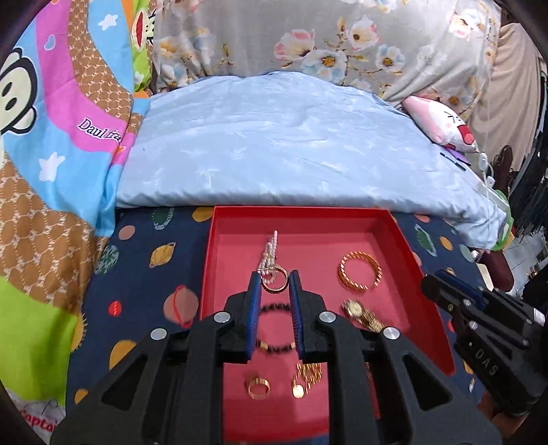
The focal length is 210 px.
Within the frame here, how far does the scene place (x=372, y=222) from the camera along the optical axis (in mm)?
287

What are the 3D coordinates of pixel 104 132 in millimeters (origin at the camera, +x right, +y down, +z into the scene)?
(-339, -181, 291)

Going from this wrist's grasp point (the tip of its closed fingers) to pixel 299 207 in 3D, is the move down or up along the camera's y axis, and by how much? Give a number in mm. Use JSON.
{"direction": "up", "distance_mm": 53}

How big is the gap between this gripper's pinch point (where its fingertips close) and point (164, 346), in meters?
0.08

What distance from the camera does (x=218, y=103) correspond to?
56.1 cm

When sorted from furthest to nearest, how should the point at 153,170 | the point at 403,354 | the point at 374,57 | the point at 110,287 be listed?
the point at 374,57 > the point at 153,170 > the point at 110,287 > the point at 403,354

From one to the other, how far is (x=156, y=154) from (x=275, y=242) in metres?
0.27

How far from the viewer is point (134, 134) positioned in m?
0.36

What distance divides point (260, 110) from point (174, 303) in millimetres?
536

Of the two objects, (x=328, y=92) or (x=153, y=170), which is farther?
(x=328, y=92)

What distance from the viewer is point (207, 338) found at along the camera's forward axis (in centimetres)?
6.6

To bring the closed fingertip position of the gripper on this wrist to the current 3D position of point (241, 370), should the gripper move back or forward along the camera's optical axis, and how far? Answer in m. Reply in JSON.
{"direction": "forward", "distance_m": 0.031}

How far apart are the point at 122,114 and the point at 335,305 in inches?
21.49

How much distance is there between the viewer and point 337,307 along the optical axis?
8.55 inches

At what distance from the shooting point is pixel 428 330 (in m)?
0.17

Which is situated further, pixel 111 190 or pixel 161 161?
pixel 161 161

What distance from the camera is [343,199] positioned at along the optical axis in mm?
307

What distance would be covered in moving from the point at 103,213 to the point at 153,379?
296mm

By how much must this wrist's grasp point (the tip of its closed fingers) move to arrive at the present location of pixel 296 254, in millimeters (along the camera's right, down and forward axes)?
(28, 5, 133)

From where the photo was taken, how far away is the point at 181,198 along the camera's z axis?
0.28 meters

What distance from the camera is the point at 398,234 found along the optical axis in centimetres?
24.6

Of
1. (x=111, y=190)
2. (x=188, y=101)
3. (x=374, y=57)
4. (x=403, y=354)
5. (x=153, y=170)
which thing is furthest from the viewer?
(x=374, y=57)

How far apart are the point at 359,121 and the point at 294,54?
475mm

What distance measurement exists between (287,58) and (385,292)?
0.99 meters

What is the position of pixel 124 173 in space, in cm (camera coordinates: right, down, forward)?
(-25.5, -8.4, 28.6)

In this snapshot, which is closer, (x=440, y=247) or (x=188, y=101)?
(x=440, y=247)

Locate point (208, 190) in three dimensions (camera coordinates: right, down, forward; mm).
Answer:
(-91, -44, 281)
